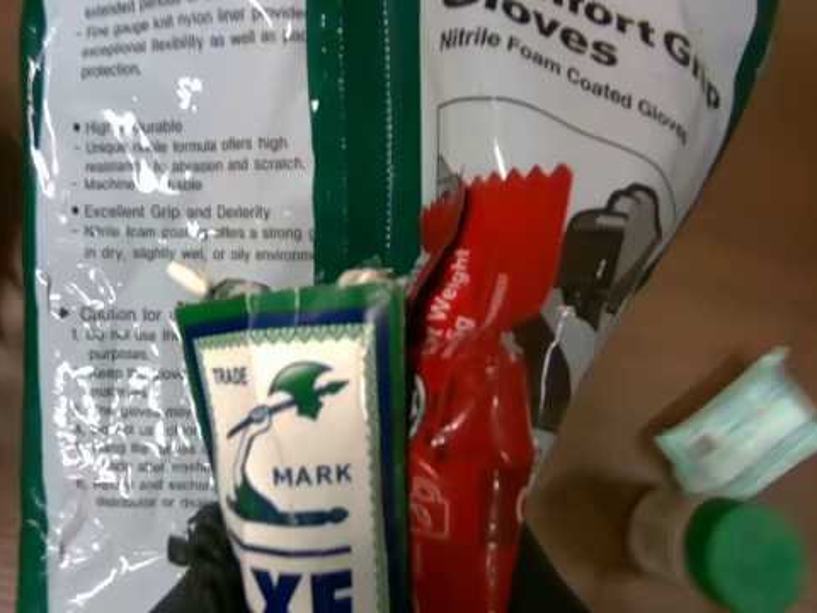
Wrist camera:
How long is the pale green soft plastic packet from one end to the other? (Unit: inches)
4.6 in
